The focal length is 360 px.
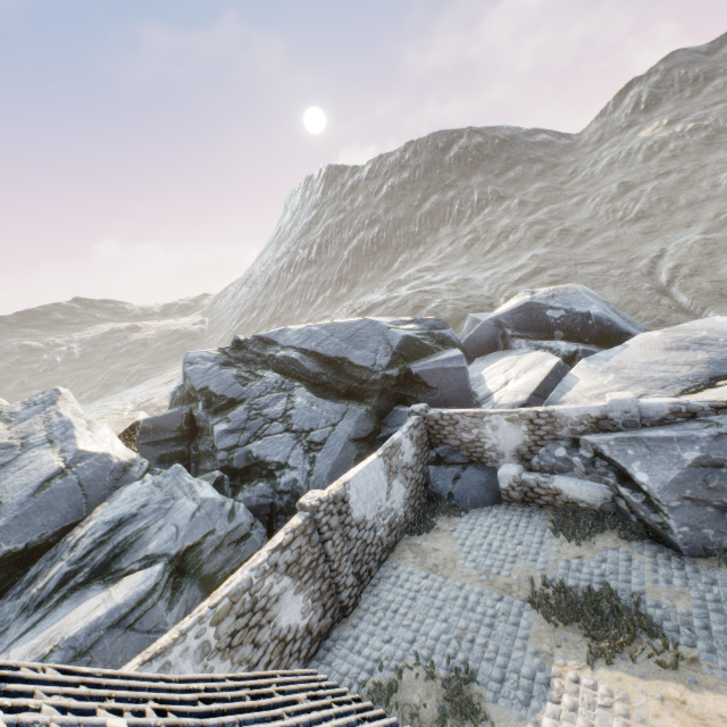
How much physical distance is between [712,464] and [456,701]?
7891 mm

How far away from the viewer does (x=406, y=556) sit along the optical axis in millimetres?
10961

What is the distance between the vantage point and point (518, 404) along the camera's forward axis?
45.0ft

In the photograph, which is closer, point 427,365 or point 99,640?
point 99,640

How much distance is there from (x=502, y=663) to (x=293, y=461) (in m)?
8.29

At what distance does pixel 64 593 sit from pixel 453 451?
12286mm

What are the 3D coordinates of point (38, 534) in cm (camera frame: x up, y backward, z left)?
(-537, -1141, 1022)

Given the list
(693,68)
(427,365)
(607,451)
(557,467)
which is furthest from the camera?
(693,68)

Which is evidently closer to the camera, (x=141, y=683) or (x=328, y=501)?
(x=141, y=683)

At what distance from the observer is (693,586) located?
7.90 meters

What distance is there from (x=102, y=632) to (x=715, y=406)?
51.9 feet

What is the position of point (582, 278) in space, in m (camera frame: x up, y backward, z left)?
(8.59, -36.91, -22.20)

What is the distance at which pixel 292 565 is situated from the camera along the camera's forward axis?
27.1 feet

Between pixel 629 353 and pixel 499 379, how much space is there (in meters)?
5.12

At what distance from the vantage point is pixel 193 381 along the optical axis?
17812mm

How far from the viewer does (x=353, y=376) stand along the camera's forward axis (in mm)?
16797

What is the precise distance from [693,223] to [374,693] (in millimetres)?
53166

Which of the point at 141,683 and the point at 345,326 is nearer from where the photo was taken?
the point at 141,683

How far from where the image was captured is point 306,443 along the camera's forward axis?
13773mm

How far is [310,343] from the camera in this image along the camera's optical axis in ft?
59.6

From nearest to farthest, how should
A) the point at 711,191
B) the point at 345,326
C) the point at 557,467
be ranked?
1. the point at 557,467
2. the point at 345,326
3. the point at 711,191

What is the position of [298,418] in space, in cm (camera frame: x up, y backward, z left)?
(-223, -1469, 264)

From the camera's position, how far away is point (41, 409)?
16.5 meters
